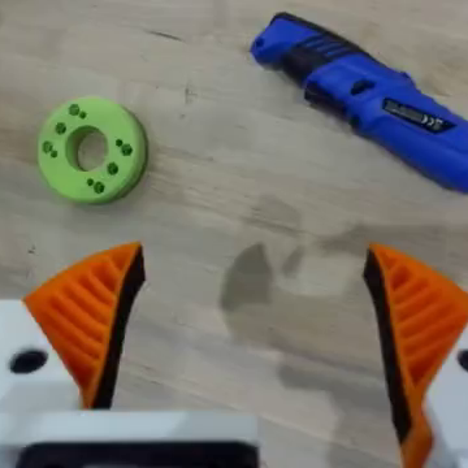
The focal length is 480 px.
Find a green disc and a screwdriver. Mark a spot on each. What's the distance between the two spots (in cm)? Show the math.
Green disc: pixel (90, 148), depth ≈ 40.2 cm
Screwdriver: pixel (377, 100), depth ≈ 33.0 cm
Difference across the image ≈ 22.3 cm
Depth difference = 40.2 - 33.0 = 7.2 cm
Distance = √(difference across the image² + depth difference²) = √(22.3² + 7.2²) = 23.4 cm
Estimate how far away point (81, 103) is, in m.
0.388
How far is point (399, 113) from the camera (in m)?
0.326
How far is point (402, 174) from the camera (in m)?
0.367
